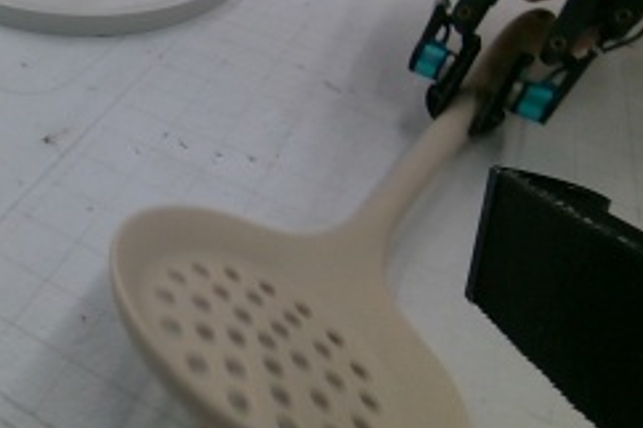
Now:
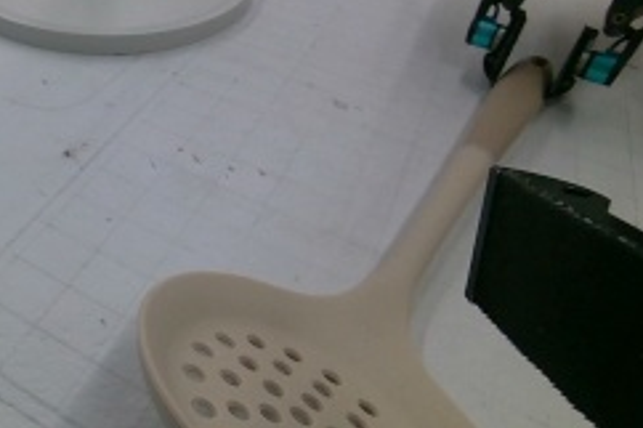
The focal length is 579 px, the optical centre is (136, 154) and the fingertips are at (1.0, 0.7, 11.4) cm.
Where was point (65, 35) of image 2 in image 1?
[45, 16]
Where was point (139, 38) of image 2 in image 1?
[123, 19]
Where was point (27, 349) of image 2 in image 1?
[3, 349]
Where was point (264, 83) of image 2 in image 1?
[253, 65]
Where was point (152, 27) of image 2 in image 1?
[137, 7]
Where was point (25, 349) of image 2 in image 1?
[0, 349]
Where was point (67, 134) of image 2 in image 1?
[47, 119]
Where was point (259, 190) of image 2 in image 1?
[248, 176]
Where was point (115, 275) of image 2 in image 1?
[97, 268]
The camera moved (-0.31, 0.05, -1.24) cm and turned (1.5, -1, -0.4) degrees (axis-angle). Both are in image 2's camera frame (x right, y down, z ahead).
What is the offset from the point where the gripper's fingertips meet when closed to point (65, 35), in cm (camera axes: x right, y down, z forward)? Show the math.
In image 1: (45, 16)
Lens distortion: small
With the camera's turn undone = (45, 16) rotated by (-1.5, 1, 0.4) degrees = (57, 32)
Disparity in x = 57 - 65 = -8 px, too small to triangulate
Estimated depth ≈ 32.4 cm
Right of the camera = (x - centre x) * depth / focal length = (65 - 136) * 32.4 / 579 = -4.0 cm
Down from the camera = (y - centre y) * depth / focal length = (35 - 154) * 32.4 / 579 = -6.7 cm
From the fingertips = (right, down, depth) - fingertips = (-4.0, -6.7, 32.4) - (1.0, 0.7, 11.4) = (-5.0, -7.4, 21.0) cm
If I closed now, would that point be between the fingertips? no
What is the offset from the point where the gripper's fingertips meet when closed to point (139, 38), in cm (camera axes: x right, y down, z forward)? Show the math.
In image 1: (123, 19)
Lens distortion: small
With the camera's turn undone = (123, 19) rotated by (-1.5, 1, 0.4) degrees = (134, 35)
Disparity in x = 134 - 139 = -5 px, too small to triangulate
Estimated depth ≈ 32.6 cm
Right of the camera = (x - centre x) * depth / focal length = (139 - 136) * 32.6 / 579 = 0.2 cm
Down from the camera = (y - centre y) * depth / focal length = (38 - 154) * 32.6 / 579 = -6.5 cm
From the fingertips = (right, down, depth) - fingertips = (0.2, -6.5, 32.6) - (1.0, 0.7, 11.4) = (-0.8, -7.2, 21.2) cm
If I closed now, would that point be between the fingertips? no
